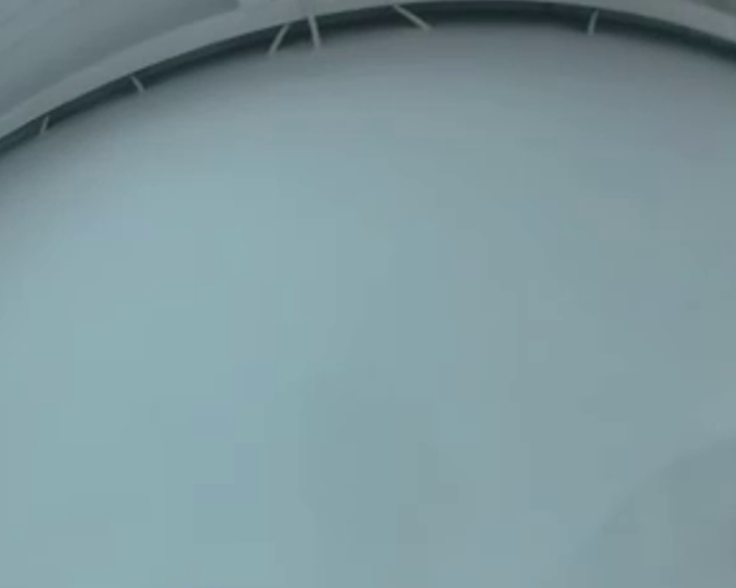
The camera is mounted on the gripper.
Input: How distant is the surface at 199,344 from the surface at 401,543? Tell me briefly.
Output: My estimate is 0.542 metres.
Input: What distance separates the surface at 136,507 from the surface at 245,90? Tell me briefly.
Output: They're about 1.318 metres apart.
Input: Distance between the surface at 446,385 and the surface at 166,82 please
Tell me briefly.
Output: Roughly 1.526 metres.
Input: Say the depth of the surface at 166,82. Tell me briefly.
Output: Its depth is about 1.396 metres.
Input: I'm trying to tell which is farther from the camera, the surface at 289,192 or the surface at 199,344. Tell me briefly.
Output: That's the surface at 289,192.
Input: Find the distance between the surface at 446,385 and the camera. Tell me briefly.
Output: 0.700 metres or so.
